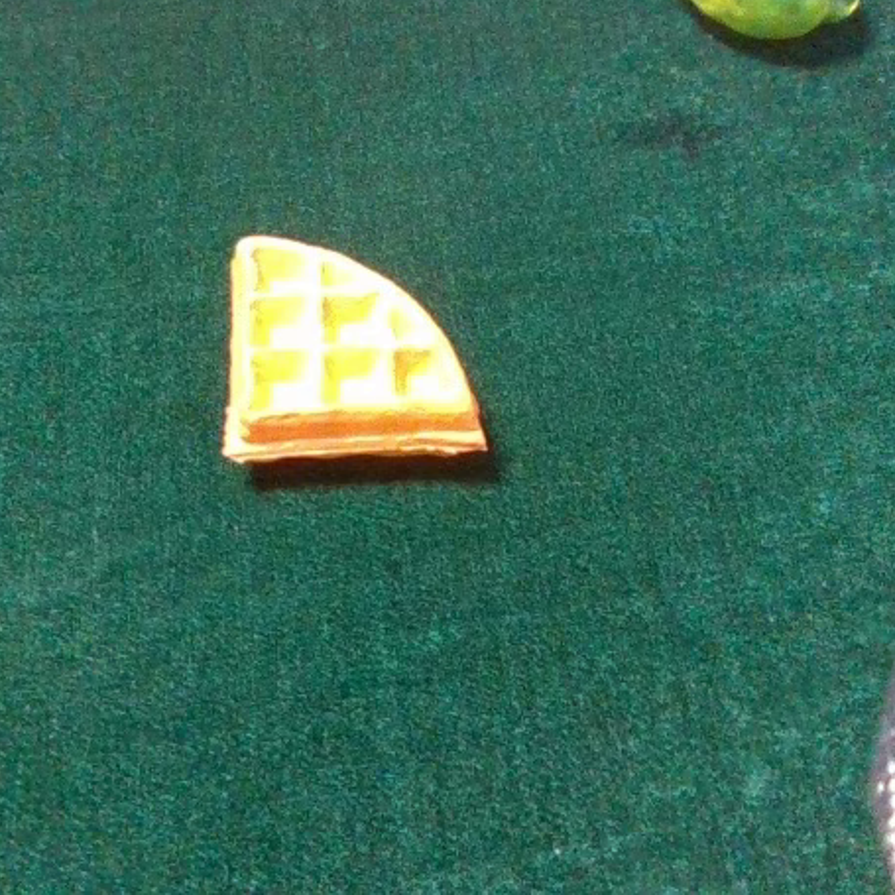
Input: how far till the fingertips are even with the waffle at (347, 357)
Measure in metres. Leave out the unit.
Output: 0.272
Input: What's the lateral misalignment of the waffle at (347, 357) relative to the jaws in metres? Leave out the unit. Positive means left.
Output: 0.015
